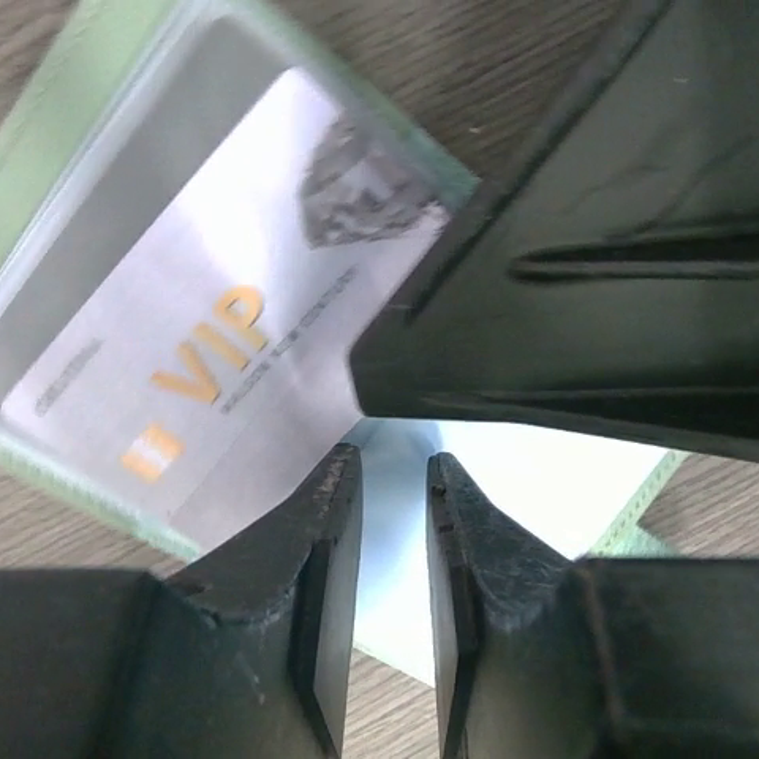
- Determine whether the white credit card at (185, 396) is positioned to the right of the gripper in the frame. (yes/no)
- No
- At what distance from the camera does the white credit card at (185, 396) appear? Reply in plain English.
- The white credit card at (185, 396) lies at roughly 135 mm from the camera.
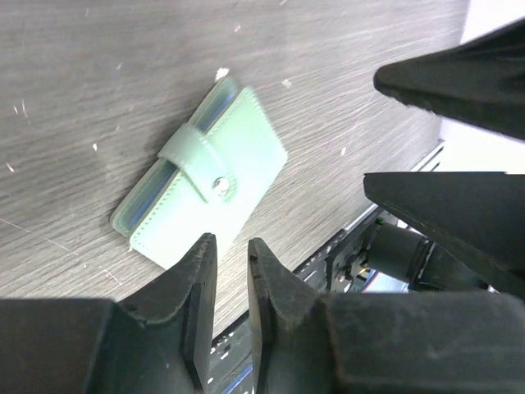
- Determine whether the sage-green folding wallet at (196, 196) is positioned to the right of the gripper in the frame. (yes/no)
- No
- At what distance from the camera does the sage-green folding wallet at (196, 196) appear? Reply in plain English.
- The sage-green folding wallet at (196, 196) lies at roughly 182 mm from the camera.
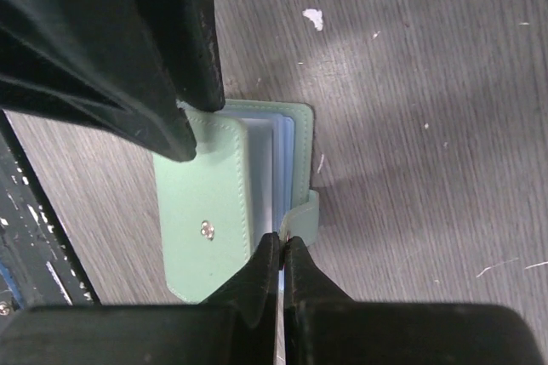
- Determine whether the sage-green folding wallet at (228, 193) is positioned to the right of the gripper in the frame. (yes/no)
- No
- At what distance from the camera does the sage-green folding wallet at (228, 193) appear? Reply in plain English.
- The sage-green folding wallet at (228, 193) lies at roughly 144 mm from the camera.
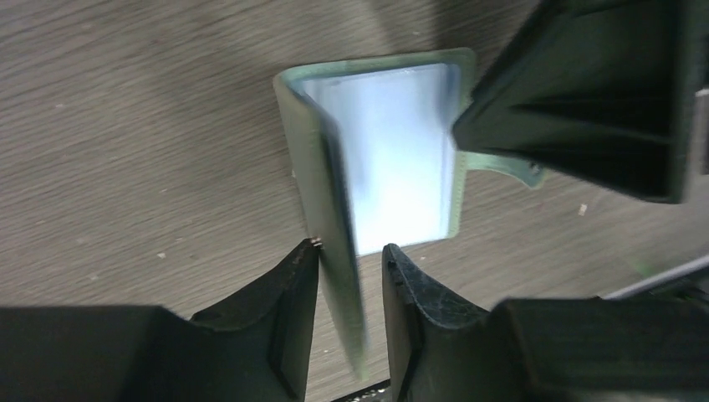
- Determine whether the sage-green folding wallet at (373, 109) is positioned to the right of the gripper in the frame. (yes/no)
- Yes
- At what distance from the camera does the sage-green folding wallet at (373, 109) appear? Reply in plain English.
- The sage-green folding wallet at (373, 109) lies at roughly 164 mm from the camera.
